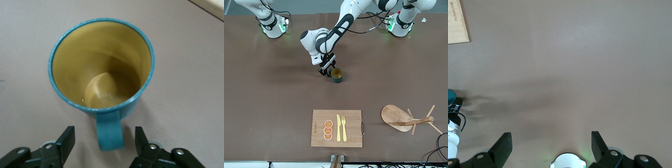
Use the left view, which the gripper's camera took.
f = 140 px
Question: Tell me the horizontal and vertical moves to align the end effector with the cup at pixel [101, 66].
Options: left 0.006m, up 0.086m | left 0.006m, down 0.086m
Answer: left 0.006m, up 0.086m

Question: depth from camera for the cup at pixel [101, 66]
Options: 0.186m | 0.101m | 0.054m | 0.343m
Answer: 0.186m

